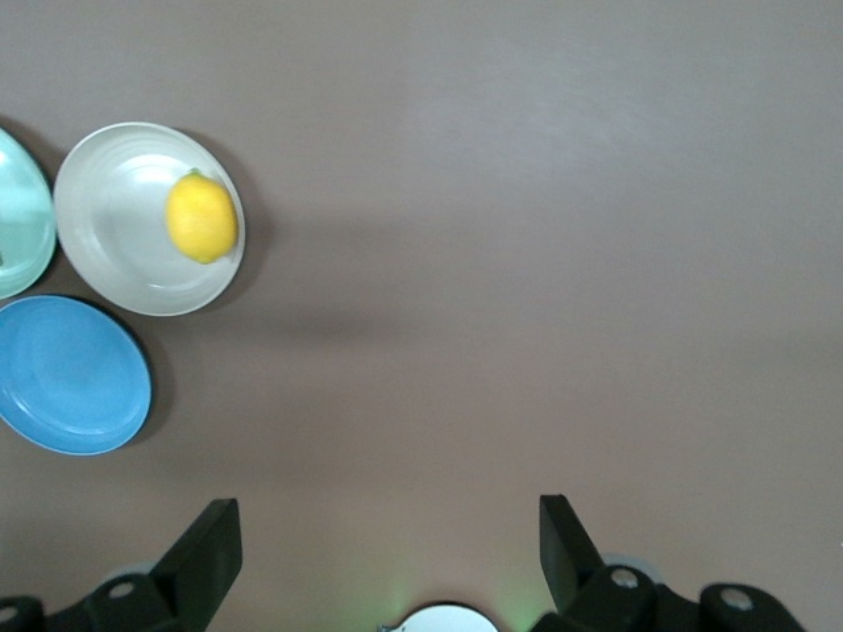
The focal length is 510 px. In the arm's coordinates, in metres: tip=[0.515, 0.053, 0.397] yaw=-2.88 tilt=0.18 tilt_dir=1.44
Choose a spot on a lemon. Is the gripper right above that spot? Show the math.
Lemon: at (200, 207)
Going straight down, the gripper lands at: (436, 268)
Error right in the picture ≈ -0.219 m
Error up in the picture ≈ 0.072 m
Picture right, in the arm's axes = (cos(yaw), sin(yaw)) = (cos(-2.88), sin(-2.88)) = (-0.966, -0.259)
Picture up, in the arm's axes = (-sin(yaw), cos(yaw)) = (0.259, -0.966)
Move = error right × picture right + error up × picture up = -0.219 × (-0.966, -0.259) + 0.072 × (0.259, -0.966) = (0.230, -0.013) m
Target = tip + move = (0.515, 0.053) + (0.230, -0.013) = (0.745, 0.040) m
Distance to move = √(0.230² + (-0.013)²) = 0.230 m
Lined up (within 0.02 m)? 0.230 ≥ 0.02, so no
